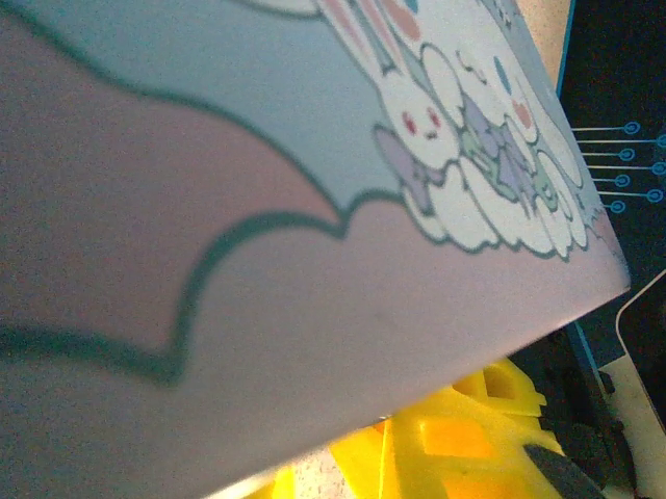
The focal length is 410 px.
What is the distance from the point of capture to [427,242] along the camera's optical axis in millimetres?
62

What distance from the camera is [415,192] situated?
2.51 inches

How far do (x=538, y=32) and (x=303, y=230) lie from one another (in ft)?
1.751

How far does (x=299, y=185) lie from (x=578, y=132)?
0.680 meters

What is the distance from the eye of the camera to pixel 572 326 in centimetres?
15.1

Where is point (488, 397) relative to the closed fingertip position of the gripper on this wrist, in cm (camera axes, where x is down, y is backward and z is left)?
(1.1, -2.9, -4.6)

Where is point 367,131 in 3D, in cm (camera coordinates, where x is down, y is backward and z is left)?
(-1.7, -6.0, -0.5)

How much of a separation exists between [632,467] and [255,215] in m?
0.149

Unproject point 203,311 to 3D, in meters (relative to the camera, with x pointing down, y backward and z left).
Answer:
(0.006, -0.038, 0.012)

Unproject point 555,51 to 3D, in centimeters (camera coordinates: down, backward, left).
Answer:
(-25.8, -52.3, -29.0)

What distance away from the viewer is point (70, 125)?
0.114 ft

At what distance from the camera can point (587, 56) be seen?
0.592m

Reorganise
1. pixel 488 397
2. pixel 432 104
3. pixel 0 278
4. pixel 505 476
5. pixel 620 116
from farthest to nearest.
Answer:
pixel 620 116 → pixel 488 397 → pixel 432 104 → pixel 505 476 → pixel 0 278

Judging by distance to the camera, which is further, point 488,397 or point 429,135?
point 488,397

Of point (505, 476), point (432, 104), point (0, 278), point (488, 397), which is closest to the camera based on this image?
point (0, 278)

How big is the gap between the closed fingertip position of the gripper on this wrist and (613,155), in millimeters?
640

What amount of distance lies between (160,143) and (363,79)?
36mm

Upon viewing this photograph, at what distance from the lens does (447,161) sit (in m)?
0.074

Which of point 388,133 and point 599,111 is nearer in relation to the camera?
point 388,133

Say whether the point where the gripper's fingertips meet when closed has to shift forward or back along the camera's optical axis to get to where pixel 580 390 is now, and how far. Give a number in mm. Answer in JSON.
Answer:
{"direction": "forward", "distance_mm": 41}

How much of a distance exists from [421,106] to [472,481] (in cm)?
6.1

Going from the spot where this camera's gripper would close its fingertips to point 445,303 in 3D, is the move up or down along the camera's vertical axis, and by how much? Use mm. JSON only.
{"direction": "up", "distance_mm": 26}

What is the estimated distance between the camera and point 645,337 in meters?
0.117

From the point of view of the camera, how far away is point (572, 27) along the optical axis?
1.984 feet

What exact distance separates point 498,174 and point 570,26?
2.220 feet

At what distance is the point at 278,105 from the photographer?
5.0cm

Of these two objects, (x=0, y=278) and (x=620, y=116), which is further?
(x=620, y=116)
